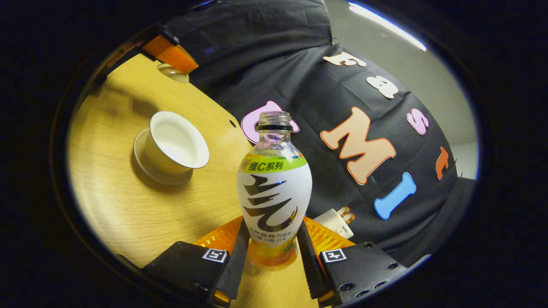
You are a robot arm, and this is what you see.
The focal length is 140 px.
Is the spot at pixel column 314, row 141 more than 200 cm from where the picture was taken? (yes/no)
no
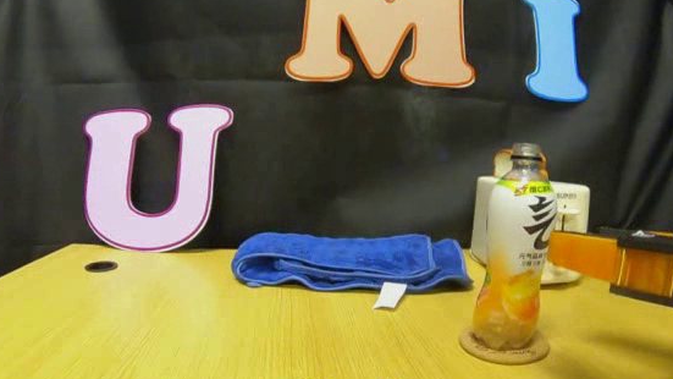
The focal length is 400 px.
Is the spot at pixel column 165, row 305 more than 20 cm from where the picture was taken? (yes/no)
yes
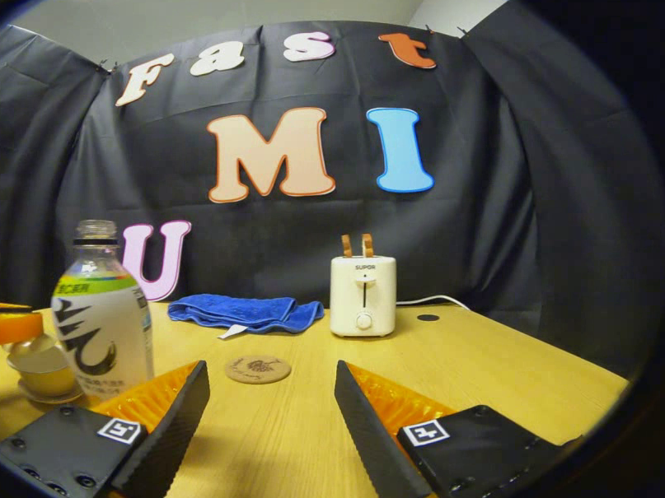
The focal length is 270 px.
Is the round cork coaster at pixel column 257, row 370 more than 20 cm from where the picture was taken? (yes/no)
yes
